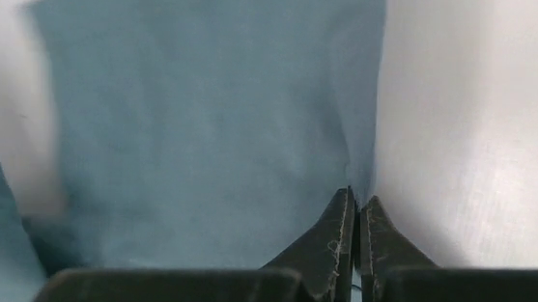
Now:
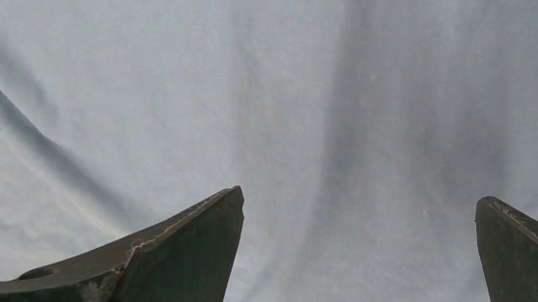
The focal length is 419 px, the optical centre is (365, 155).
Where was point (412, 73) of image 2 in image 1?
out of view
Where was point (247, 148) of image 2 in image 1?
out of view
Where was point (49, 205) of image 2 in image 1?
out of view
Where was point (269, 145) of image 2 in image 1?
out of view
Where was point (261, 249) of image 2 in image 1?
out of view
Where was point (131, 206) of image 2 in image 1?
out of view
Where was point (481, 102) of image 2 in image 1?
out of view
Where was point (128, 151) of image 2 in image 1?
out of view
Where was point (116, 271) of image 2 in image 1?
on the gripper
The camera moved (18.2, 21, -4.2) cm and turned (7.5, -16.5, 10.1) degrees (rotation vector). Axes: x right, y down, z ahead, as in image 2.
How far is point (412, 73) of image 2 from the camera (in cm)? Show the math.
Match in image 1: out of view, so can't triangulate
Depth ≈ 21.7 cm
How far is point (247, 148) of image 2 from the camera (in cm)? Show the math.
Match in image 1: out of view, so can't triangulate
Depth ≈ 24.9 cm
